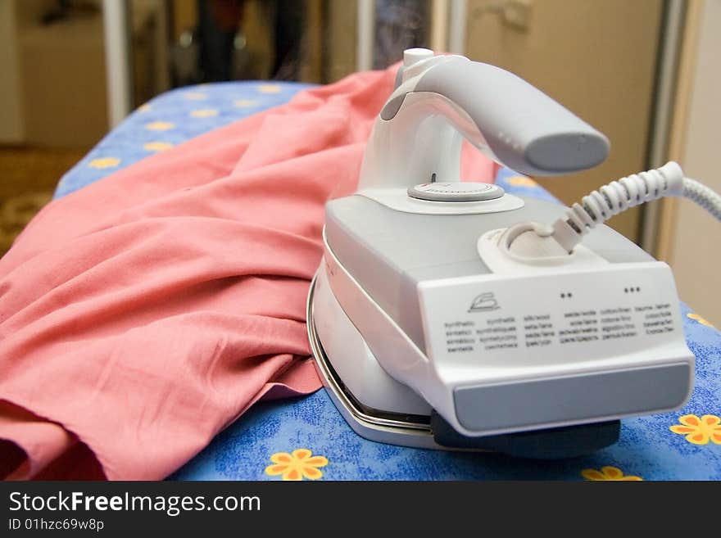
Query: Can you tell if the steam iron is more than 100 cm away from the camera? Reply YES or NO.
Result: NO
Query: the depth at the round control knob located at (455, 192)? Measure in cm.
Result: 63.8 cm
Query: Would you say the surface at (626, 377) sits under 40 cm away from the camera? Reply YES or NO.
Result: NO
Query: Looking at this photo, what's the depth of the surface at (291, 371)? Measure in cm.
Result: 65.7 cm
